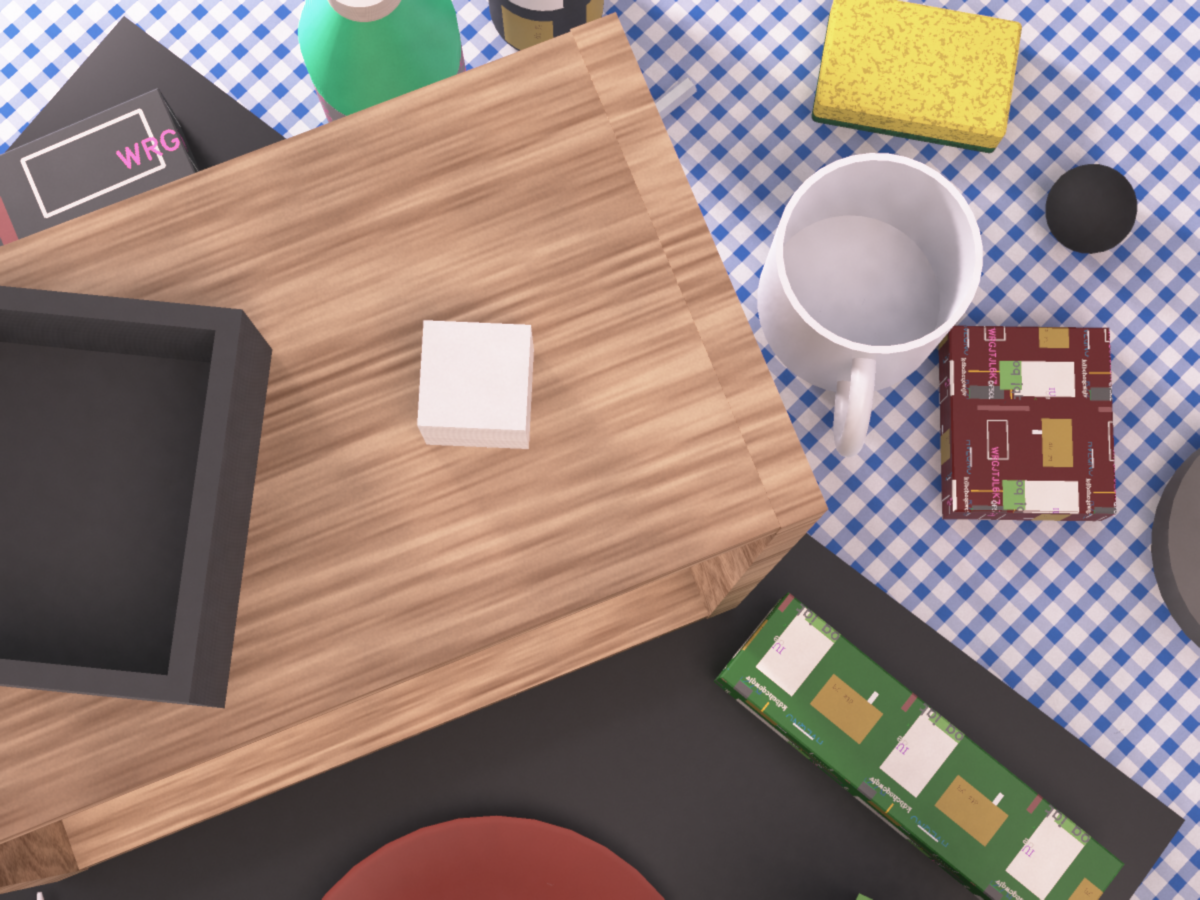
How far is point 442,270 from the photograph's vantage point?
1.650 ft

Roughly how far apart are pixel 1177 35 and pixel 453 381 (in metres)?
0.515

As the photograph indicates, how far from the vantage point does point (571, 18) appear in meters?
0.798

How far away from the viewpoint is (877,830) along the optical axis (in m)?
0.778

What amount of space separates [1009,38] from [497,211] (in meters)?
0.395

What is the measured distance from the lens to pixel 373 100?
27.36 inches

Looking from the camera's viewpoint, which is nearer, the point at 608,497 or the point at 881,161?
the point at 608,497

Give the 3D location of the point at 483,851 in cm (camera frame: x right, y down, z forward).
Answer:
(-4.9, 16.8, 75.9)

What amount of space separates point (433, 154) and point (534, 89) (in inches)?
1.35

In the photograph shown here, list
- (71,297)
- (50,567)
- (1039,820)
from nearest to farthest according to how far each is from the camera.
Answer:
(71,297) < (50,567) < (1039,820)

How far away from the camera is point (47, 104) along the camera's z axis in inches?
32.72

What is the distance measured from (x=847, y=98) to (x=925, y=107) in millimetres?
35

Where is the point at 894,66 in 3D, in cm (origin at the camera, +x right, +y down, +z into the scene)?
(13.2, -17.2, 81.3)

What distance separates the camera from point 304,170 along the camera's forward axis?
0.508 metres

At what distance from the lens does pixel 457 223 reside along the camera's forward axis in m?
0.505

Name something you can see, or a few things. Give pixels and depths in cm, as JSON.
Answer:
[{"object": "sponge", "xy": [917, 73], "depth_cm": 81.3}, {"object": "box", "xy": [911, 764], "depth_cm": 74.3}]

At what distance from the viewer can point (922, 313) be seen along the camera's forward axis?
2.675ft

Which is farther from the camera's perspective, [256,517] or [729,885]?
[729,885]
